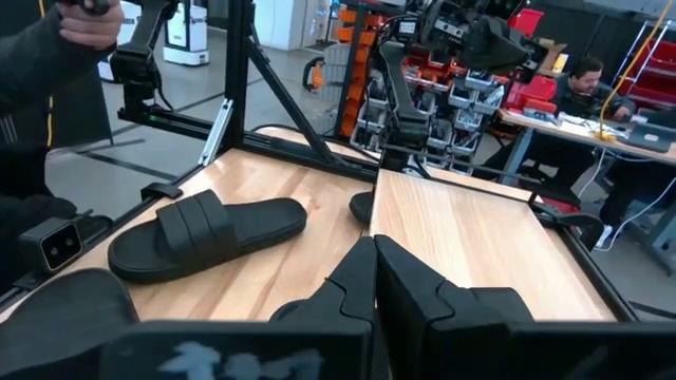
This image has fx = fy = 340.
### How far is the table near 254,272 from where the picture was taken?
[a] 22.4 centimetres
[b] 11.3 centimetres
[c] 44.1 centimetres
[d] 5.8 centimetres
c

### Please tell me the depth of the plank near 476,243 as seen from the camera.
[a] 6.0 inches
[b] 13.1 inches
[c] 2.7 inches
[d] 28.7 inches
b

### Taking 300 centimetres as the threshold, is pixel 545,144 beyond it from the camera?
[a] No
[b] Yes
a

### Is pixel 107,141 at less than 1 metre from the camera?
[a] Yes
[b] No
b

